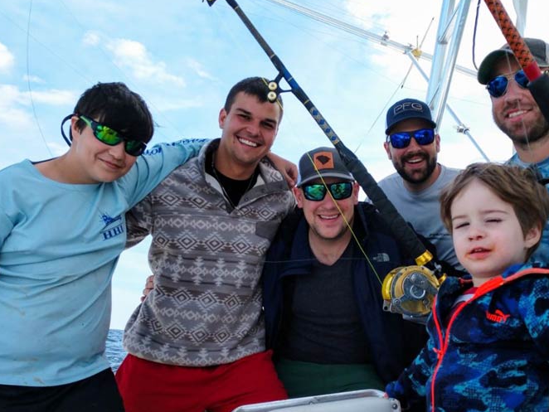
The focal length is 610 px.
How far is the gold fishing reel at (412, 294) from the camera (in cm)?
194.9
